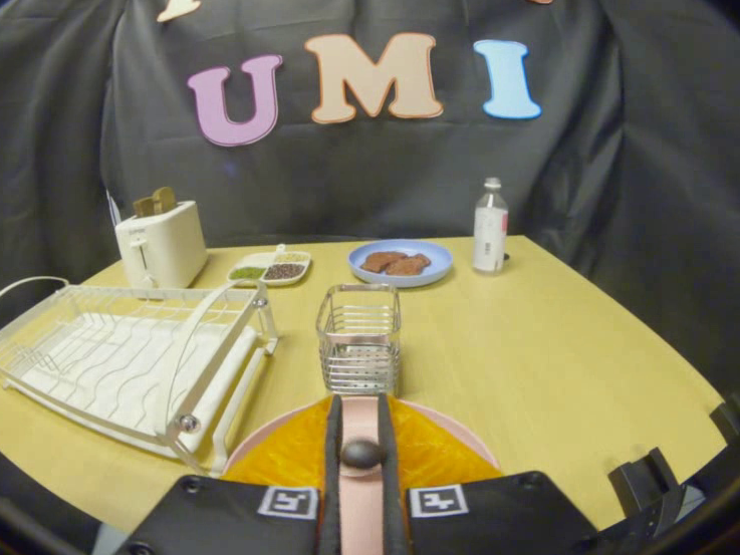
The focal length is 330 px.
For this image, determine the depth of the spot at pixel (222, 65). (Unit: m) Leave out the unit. 0.701
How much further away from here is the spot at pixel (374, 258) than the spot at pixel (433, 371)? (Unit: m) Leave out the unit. 0.296
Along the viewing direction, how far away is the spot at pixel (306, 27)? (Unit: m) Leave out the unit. 0.657
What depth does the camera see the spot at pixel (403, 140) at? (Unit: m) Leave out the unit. 0.815
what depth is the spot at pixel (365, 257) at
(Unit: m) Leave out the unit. 0.696
